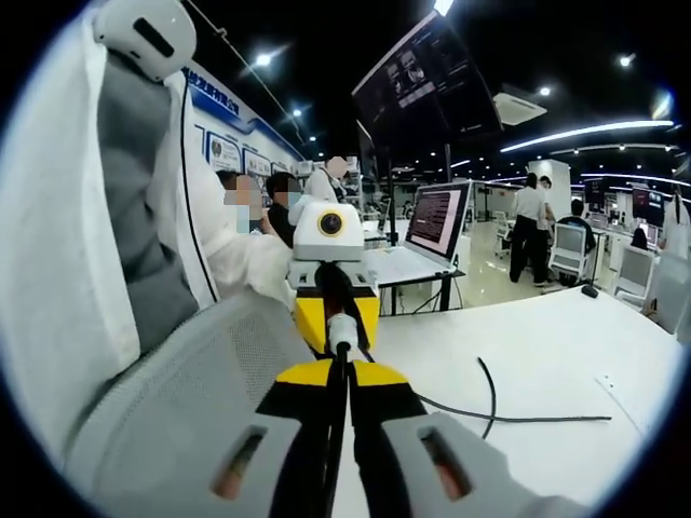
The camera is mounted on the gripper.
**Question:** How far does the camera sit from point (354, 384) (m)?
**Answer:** 0.090

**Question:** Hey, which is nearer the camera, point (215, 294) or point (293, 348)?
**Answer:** point (215, 294)

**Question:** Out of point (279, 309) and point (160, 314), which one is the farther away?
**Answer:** point (279, 309)

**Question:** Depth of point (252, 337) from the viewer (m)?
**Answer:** 0.285

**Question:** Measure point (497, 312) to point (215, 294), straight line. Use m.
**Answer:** 0.741

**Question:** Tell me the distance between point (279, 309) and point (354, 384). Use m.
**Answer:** 0.291

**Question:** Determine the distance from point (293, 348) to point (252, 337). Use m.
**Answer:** 0.087

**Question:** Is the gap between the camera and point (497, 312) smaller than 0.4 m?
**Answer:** no

